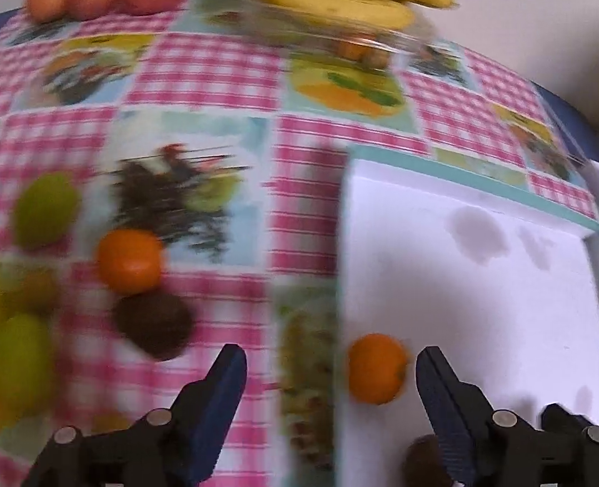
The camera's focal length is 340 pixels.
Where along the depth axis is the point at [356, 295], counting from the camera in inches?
It's roughly 7.5 in from the lens.
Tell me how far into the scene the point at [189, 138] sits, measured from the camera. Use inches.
I'd estimate 8.7 in.
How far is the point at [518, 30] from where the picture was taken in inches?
About 13.8 in.
